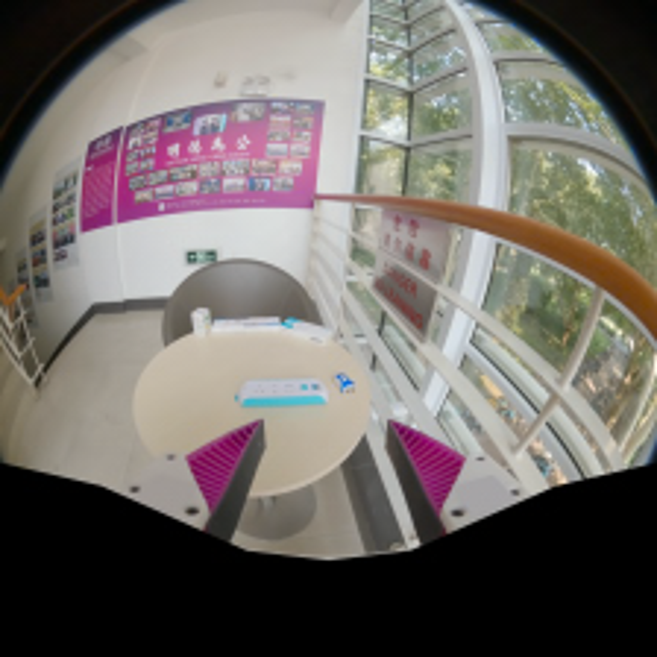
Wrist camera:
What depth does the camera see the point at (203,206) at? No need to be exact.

2.1 m

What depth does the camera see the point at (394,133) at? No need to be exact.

2.1 m

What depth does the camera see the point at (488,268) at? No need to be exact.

1.4 m

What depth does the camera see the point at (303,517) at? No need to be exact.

0.9 m

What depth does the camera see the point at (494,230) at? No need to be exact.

0.3 m

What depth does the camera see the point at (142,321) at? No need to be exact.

2.2 m

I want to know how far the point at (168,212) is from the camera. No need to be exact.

2.0 m

